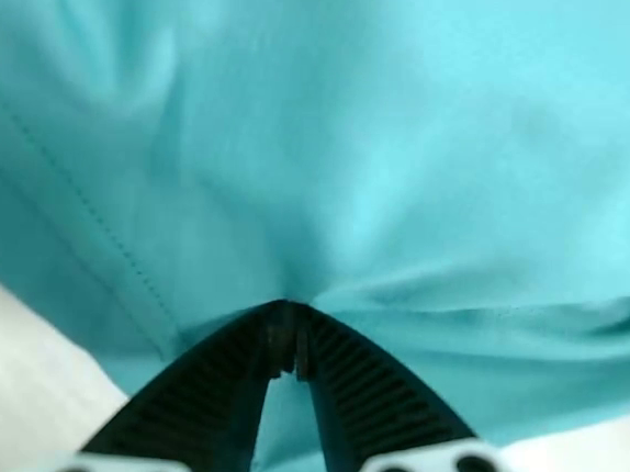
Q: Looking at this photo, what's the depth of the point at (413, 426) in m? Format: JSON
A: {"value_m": 0.086}
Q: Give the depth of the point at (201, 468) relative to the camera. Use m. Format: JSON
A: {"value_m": 0.078}
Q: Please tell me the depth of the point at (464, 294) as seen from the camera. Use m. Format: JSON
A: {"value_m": 0.140}
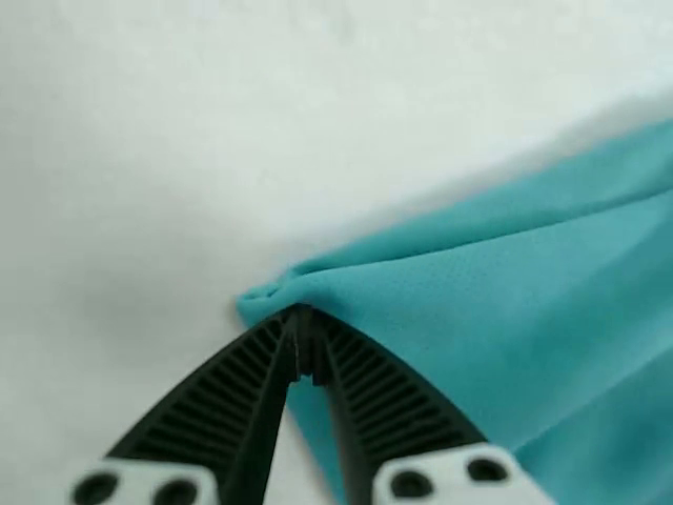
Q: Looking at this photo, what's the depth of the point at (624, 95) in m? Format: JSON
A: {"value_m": 0.122}
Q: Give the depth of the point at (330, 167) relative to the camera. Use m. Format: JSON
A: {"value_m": 0.128}
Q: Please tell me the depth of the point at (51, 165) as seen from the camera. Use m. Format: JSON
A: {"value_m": 0.125}
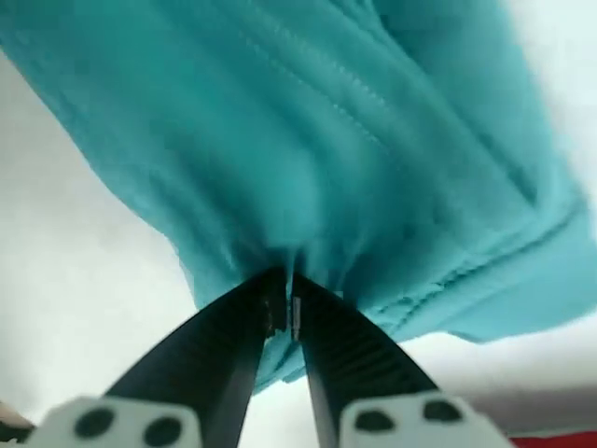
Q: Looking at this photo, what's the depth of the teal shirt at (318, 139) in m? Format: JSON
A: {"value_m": 0.119}
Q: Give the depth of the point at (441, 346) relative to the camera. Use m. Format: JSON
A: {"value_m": 0.153}
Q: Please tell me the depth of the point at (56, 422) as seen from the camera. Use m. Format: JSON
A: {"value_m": 0.070}
